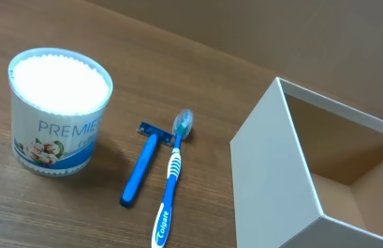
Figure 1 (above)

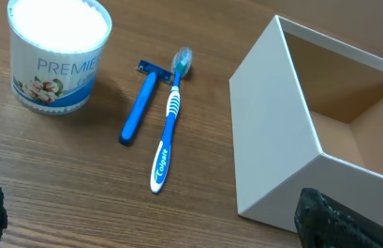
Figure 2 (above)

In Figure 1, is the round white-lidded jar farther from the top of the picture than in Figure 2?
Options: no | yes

yes

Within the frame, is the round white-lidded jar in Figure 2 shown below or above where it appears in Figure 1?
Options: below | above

above

